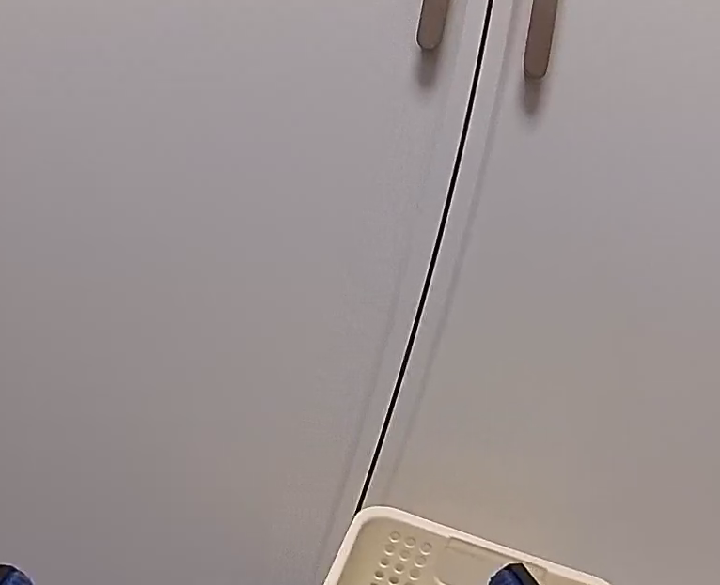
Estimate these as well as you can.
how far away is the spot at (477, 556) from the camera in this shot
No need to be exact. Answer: 352 mm
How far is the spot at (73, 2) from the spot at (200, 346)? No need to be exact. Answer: 290 mm
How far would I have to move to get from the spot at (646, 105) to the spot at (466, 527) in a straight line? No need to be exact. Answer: 327 mm
